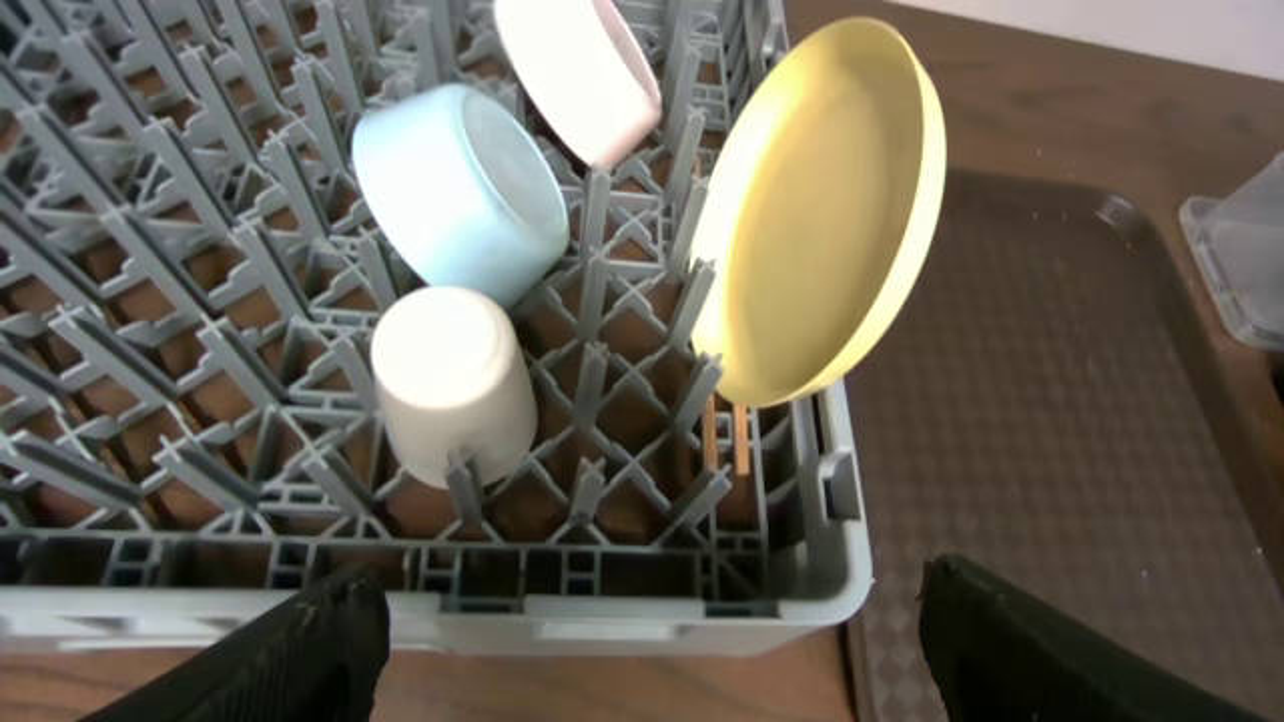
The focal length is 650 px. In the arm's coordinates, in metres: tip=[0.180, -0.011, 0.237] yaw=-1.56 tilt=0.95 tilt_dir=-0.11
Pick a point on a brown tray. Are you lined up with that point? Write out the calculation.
Brown tray: pixel (1062, 402)
Going straight down, the gripper lands at: (550, 670)
Offset right in the picture: about 0.324 m
Offset up in the picture: about 0.167 m
Picture right, in the arm's axes = (cos(yaw), sin(yaw)) = (cos(-1.56), sin(-1.56)) = (0.011, -1.000)
Picture up, in the arm's axes = (-sin(yaw), cos(yaw)) = (1.000, 0.011)
Move = offset right * picture right + offset up * picture up = 0.324 * (0.011, -1.000) + 0.167 * (1.000, 0.011) = (0.171, -0.322) m
New position = tip + move = (0.180, -0.011) + (0.171, -0.322) = (0.351, -0.333) m
Length of the move = sqrt(0.171^2 + (-0.322)^2) = 0.365 m
Lined up (within 0.02 m)? 0.365 >= 0.02, so no
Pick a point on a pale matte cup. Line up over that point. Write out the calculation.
Pale matte cup: pixel (456, 382)
Going straight down, the gripper lands at: (550, 670)
Offset right in the picture: about -0.050 m
Offset up in the picture: about 0.100 m
Picture right, in the arm's axes = (cos(yaw), sin(yaw)) = (cos(-1.56), sin(-1.56)) = (0.011, -1.000)
Picture up, in the arm's axes = (-sin(yaw), cos(yaw)) = (1.000, 0.011)
Move = offset right * picture right + offset up * picture up = -0.050 * (0.011, -1.000) + 0.100 * (1.000, 0.011) = (0.099, 0.051) m
New position = tip + move = (0.180, -0.011) + (0.099, 0.051) = (0.279, 0.040) m
Length of the move = sqrt(0.099^2 + 0.051^2) = 0.111 m
Lined up already (within 0.02 m)? 0.111 >= 0.02, so no
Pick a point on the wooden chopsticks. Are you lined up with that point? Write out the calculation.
Wooden chopsticks: pixel (741, 436)
Going straight down, the gripper lands at: (550, 670)
Offset right in the picture: about 0.095 m
Offset up in the picture: about 0.121 m
Picture right, in the arm's axes = (cos(yaw), sin(yaw)) = (cos(-1.56), sin(-1.56)) = (0.011, -1.000)
Picture up, in the arm's axes = (-sin(yaw), cos(yaw)) = (1.000, 0.011)
Move = offset right * picture right + offset up * picture up = 0.095 * (0.011, -1.000) + 0.121 * (1.000, 0.011) = (0.122, -0.094) m
New position = tip + move = (0.180, -0.011) + (0.122, -0.094) = (0.302, -0.105) m
Length of the move = sqrt(0.122^2 + (-0.094)^2) = 0.154 m
Lined up (within 0.02 m)? 0.154 >= 0.02, so no
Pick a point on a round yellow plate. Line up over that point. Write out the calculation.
Round yellow plate: pixel (823, 211)
Going straight down, the gripper lands at: (550, 670)
Offset right in the picture: about 0.114 m
Offset up in the picture: about 0.206 m
Picture right, in the arm's axes = (cos(yaw), sin(yaw)) = (cos(-1.56), sin(-1.56)) = (0.011, -1.000)
Picture up, in the arm's axes = (-sin(yaw), cos(yaw)) = (1.000, 0.011)
Move = offset right * picture right + offset up * picture up = 0.114 * (0.011, -1.000) + 0.206 * (1.000, 0.011) = (0.207, -0.112) m
New position = tip + move = (0.180, -0.011) + (0.207, -0.112) = (0.387, -0.123) m
Length of the move = sqrt(0.207^2 + (-0.112)^2) = 0.235 m
Lined up already (within 0.02 m)? 0.235 >= 0.02, so no
